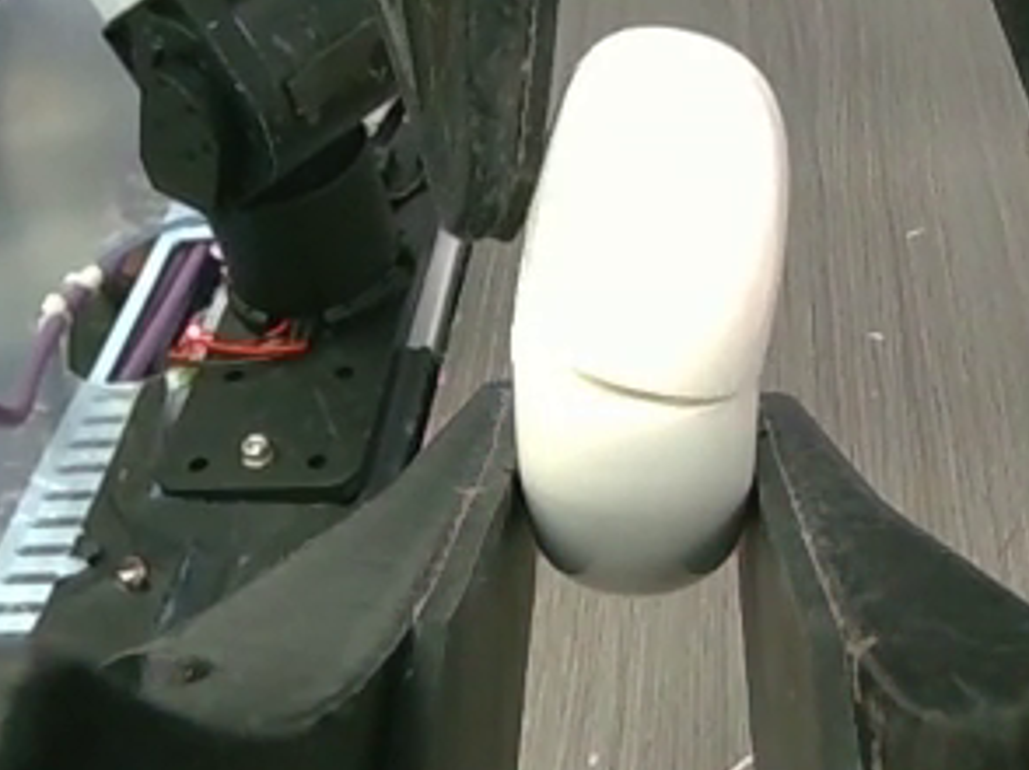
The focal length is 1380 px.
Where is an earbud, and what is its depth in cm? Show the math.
Position in the image: (656, 225)
Opposite edges: (608, 589), (682, 34)
Apparent size = √((682 − 608)² + (589 − 34)²) = 560 px
Actual size ≈ 4.8 cm
Depth = focal length × actual size / apparent size = 1380 × 4.8 / 560 = 11.8 cm
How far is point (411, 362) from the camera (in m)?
0.482
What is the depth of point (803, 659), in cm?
8.2
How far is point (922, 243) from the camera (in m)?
0.503
